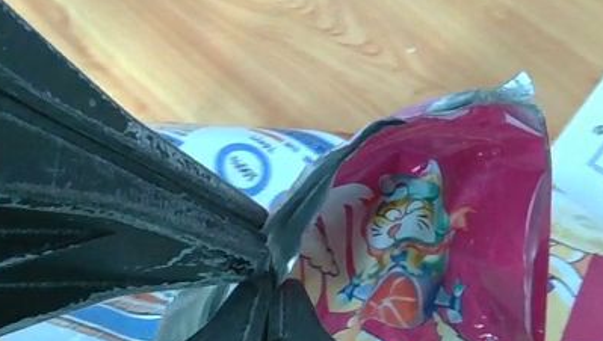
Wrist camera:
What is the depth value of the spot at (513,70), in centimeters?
38.2 cm.

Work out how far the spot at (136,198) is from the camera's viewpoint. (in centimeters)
9.9 cm.

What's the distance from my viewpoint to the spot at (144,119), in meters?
0.474 m.

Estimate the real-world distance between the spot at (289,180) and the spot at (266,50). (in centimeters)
19.2 cm.

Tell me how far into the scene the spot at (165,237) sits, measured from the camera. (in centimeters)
10.6 cm.

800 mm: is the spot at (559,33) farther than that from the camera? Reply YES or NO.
NO.

